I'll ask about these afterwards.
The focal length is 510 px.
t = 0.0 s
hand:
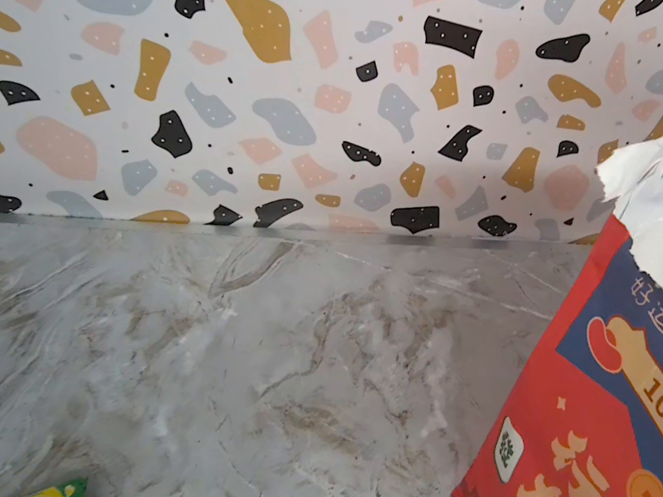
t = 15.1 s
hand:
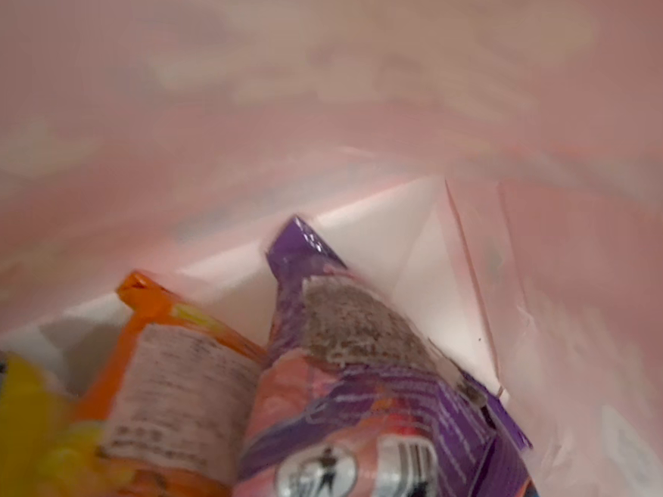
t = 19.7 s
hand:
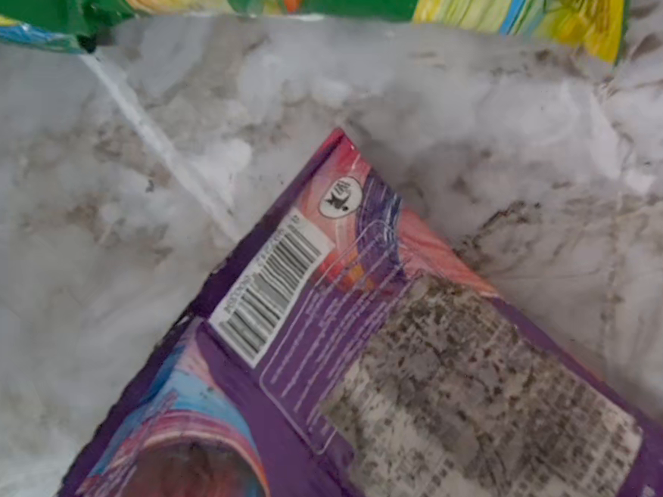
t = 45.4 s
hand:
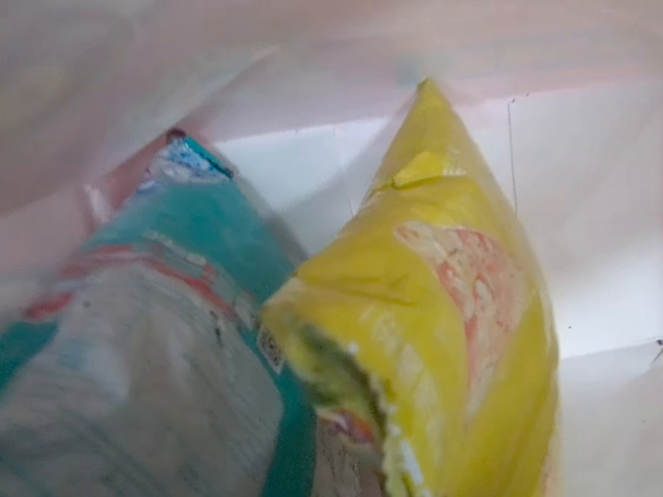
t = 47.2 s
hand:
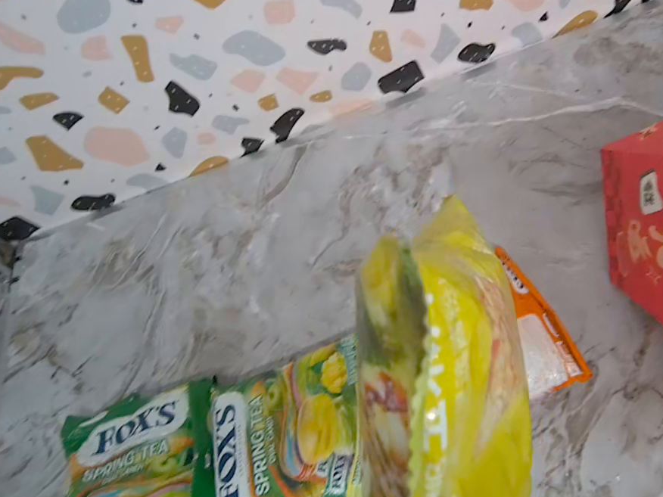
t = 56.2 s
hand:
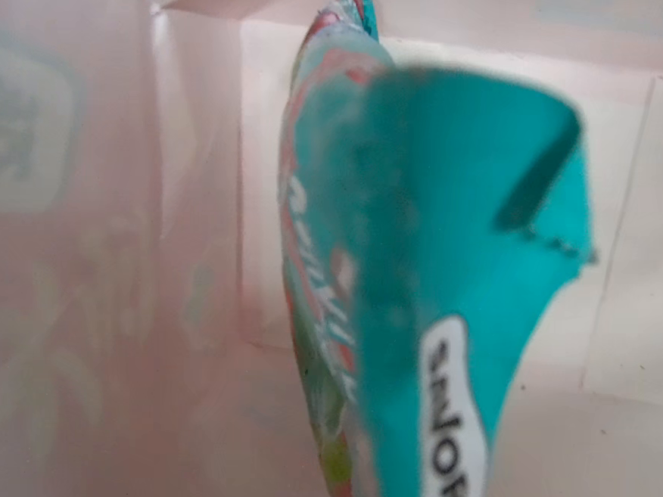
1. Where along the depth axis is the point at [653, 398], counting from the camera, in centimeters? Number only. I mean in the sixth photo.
21.9
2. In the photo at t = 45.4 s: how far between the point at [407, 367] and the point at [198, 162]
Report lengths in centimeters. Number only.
12.7
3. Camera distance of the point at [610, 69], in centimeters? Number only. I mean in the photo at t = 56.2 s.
21.7
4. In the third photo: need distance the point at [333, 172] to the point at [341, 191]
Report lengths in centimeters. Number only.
0.6
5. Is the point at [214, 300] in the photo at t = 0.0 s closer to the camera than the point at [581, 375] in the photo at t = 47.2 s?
no
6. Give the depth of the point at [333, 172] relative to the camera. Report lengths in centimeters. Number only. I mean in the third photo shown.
12.9
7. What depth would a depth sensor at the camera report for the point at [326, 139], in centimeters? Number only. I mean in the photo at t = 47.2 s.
61.9
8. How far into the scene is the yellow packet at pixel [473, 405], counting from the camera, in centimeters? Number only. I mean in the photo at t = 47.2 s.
9.4
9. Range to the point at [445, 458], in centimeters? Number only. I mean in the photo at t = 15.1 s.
9.2
